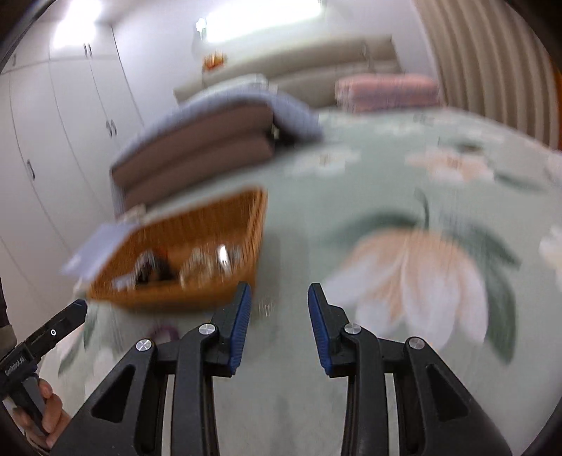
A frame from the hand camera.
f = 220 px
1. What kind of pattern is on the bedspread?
It has large peach and white flowers with green leaves on a pale green background.
2. What's the depth of the basket at pixel (x=158, y=298) in this frame? No need to be exact.
Approx. 18 cm.
3. camera to the spot at pixel (x=397, y=168) distance pls
No need to be exact.
Approx. 37 cm.
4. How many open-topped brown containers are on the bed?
One
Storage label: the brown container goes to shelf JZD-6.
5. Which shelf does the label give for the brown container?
The label gives shelf JZD-6.
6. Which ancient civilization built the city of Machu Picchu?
The Inca
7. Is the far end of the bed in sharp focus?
No, the far end of the bed looks soft and blurry.
